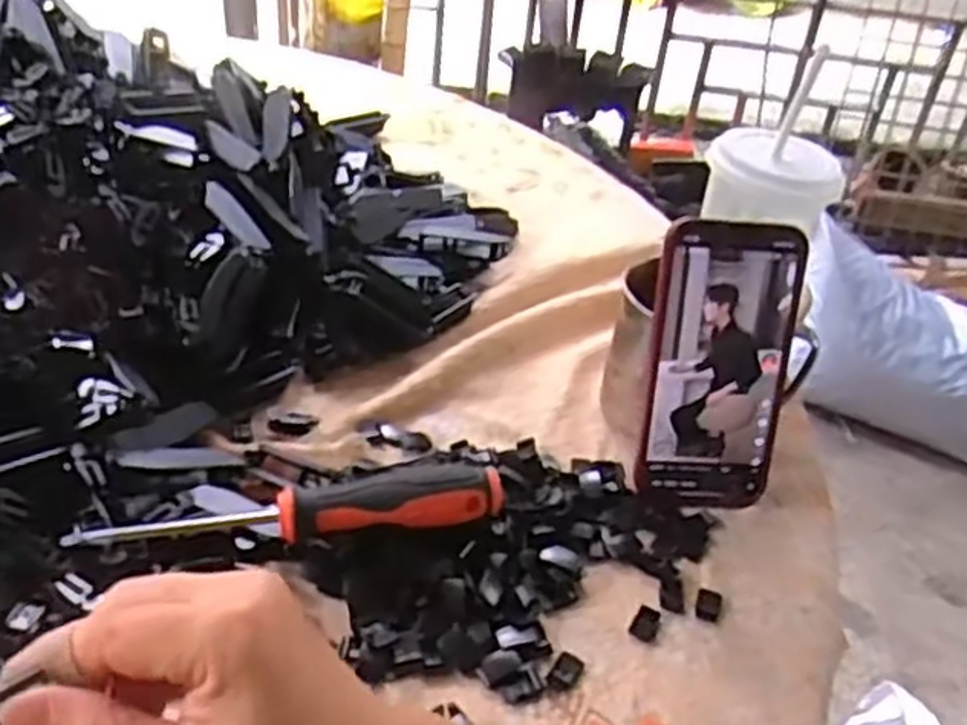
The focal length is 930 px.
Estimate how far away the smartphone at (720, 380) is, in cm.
50.8
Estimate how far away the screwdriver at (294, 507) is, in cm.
45.5
